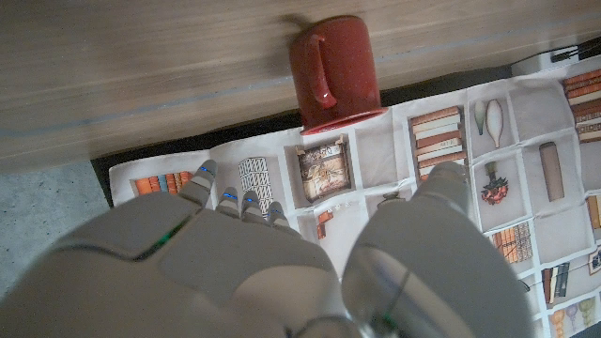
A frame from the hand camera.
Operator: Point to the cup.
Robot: (334, 76)
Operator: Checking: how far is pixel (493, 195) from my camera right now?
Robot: about 60.3 centimeters
